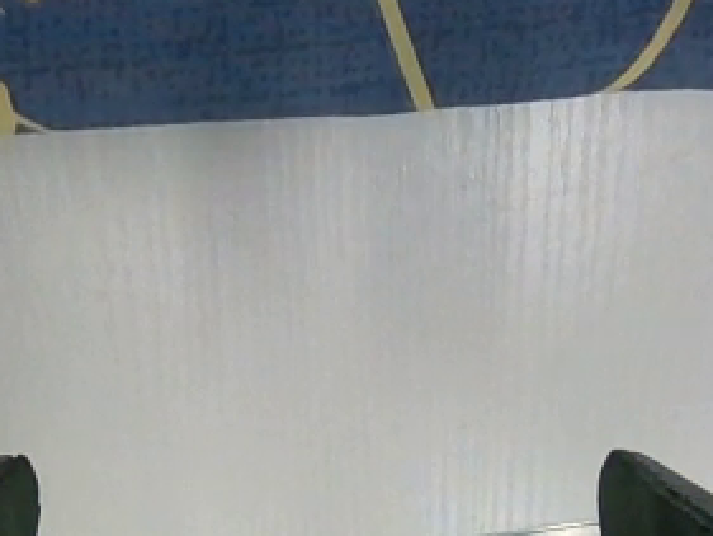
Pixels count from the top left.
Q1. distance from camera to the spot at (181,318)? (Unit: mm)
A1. About 228 millimeters from the camera.

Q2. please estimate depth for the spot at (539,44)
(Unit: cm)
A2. Close to 21.4 centimeters.

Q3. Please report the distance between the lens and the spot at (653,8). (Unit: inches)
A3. Roughly 8.6 inches from the viewpoint.

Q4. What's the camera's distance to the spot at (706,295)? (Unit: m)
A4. 0.257 meters, roughly.

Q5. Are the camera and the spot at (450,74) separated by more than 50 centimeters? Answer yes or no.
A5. no

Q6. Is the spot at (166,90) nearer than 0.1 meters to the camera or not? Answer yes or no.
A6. no

